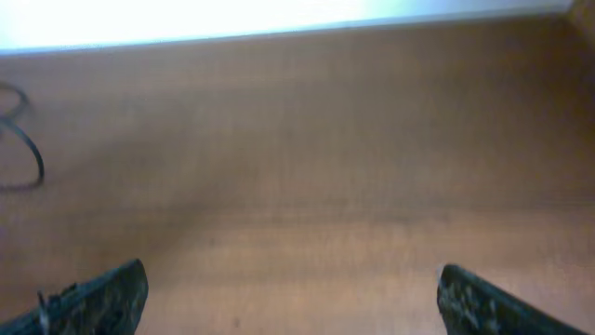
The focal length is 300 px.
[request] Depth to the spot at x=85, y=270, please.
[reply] About 36.3 cm
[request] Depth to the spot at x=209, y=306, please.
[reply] About 33.6 cm
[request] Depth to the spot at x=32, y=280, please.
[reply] About 35.8 cm
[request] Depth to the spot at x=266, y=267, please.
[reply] About 35.6 cm
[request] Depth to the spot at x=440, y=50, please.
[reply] About 55.5 cm
